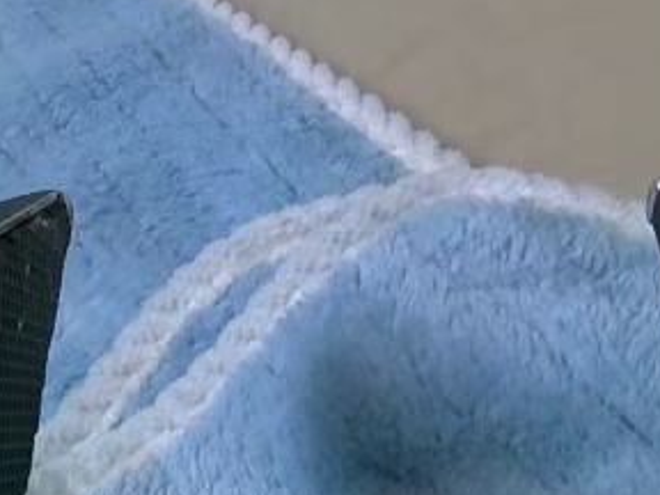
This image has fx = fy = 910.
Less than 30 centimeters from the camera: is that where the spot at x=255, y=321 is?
Yep.
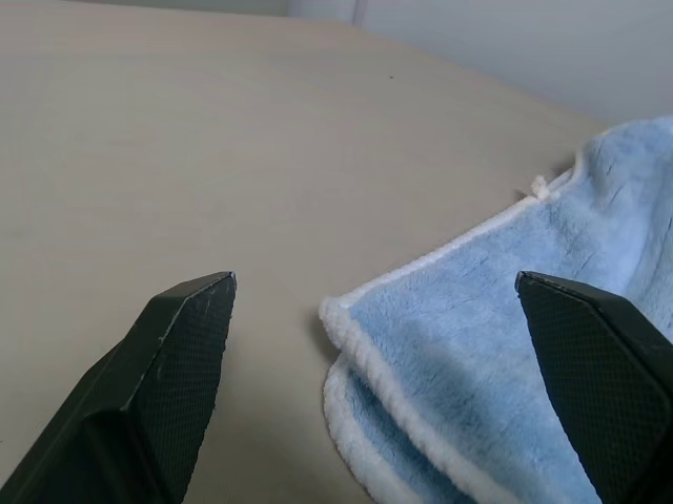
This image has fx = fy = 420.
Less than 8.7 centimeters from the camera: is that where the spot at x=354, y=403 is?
Nope.
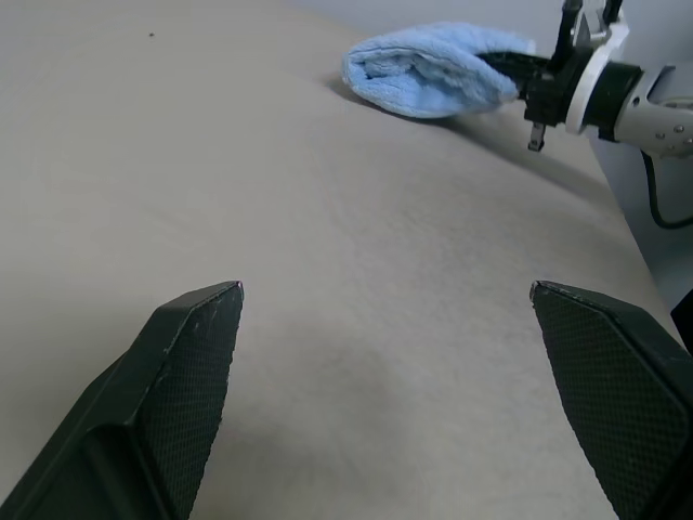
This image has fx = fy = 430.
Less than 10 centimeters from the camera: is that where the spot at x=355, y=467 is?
Nope.
